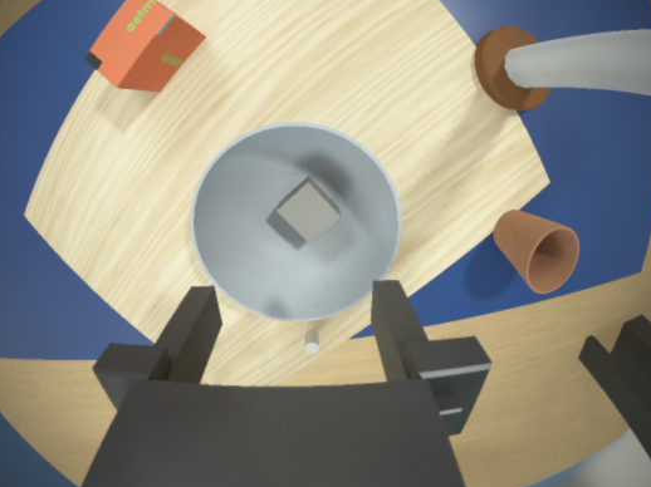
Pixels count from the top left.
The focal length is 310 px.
- If we only count the gripper's forward direction, how far is the box at (143, 44) from the fingertips?
- 10.7 cm
- 36 cm forward along the gripper axis — would that still leave it short of the block at (309, 210)? Answer yes or no.
- no
- How far is the cup at (547, 256) from where the fingertips are?
- 30.1 cm
- Suppose you drive the end effector forward by 9 cm. Would you still come up short of the cap at (312, 342)? Answer yes or no.
- yes
- The gripper needs to line up with the point at (289, 200); what side-to-side move does that take?
- 1.1 cm to the left
